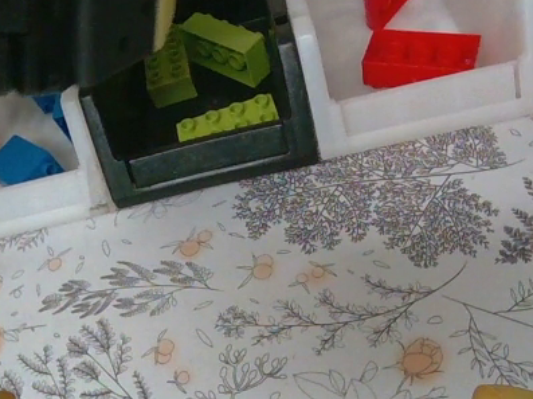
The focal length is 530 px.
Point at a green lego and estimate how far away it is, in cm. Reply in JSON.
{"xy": [222, 47], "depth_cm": 35.5}
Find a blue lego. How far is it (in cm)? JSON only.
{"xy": [22, 161], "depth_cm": 33.8}
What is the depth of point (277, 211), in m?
0.308
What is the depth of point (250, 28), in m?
0.401
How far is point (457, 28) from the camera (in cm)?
34.6
